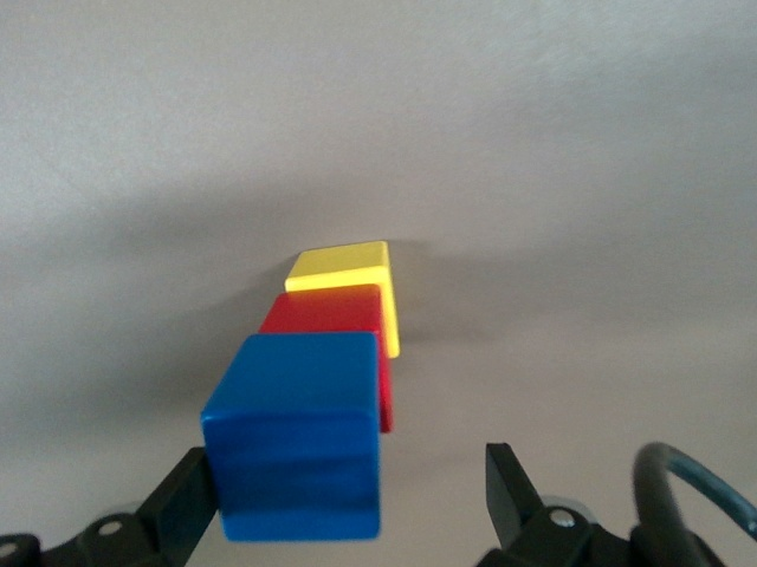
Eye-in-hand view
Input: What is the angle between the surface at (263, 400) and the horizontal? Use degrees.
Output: 87
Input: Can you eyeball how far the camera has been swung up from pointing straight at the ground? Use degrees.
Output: 21
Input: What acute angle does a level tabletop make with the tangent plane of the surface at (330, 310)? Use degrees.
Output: 89
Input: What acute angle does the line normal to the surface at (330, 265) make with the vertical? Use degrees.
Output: 89
